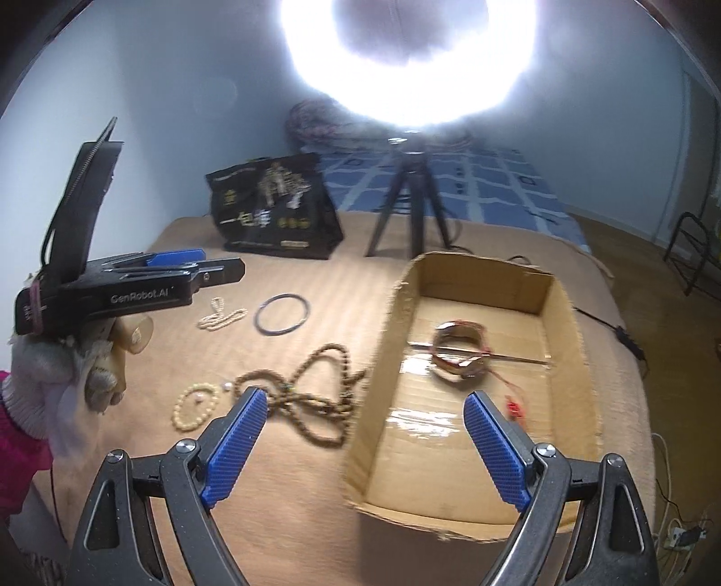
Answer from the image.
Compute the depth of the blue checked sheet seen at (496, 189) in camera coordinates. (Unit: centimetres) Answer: 62.4
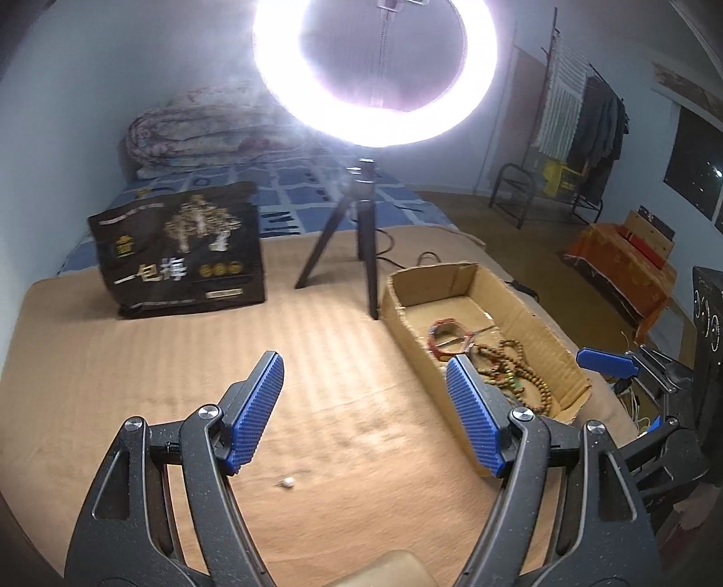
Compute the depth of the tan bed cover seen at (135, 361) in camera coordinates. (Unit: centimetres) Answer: 25.3
